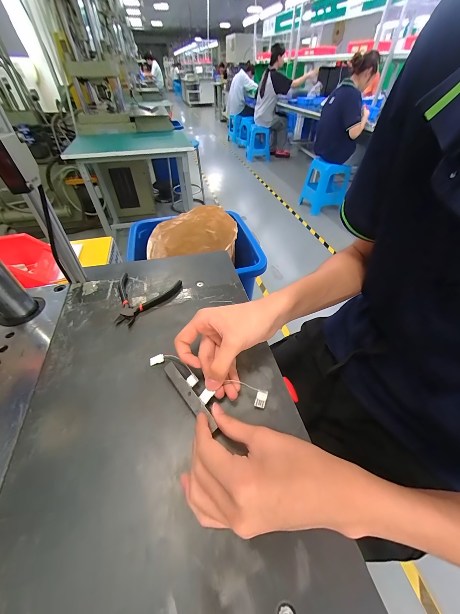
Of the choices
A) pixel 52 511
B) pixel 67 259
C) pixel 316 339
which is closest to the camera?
pixel 52 511

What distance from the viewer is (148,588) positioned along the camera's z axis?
0.179 metres

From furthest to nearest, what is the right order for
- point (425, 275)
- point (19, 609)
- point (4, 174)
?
point (425, 275) > point (4, 174) > point (19, 609)

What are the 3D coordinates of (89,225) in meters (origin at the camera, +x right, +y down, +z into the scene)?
(-1.434, -0.837, 2.402)

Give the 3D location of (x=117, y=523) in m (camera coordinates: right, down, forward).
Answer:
(-0.098, 0.188, 0.204)

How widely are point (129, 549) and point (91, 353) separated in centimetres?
21.0

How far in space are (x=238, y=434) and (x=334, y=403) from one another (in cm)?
27.0

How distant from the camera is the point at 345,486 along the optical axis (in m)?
0.185

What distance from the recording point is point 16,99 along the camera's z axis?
1529 mm

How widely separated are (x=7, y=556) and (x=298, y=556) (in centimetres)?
23.2

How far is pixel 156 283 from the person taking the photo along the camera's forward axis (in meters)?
0.426

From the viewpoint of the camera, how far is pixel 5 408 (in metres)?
0.266

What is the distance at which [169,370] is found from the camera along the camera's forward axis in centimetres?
28.3

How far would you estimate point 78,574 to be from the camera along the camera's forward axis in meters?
0.182

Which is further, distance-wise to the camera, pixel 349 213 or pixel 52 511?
pixel 349 213

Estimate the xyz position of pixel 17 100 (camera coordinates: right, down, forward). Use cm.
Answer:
(-140.9, -136.8, 156.2)

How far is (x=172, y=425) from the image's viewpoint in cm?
26.0

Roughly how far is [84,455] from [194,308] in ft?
0.736

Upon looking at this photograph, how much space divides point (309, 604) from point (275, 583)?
2.6 centimetres

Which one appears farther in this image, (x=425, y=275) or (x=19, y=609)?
(x=425, y=275)

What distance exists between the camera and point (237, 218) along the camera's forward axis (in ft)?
3.043

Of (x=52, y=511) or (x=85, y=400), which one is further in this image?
(x=85, y=400)

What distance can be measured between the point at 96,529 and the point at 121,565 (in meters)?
0.034
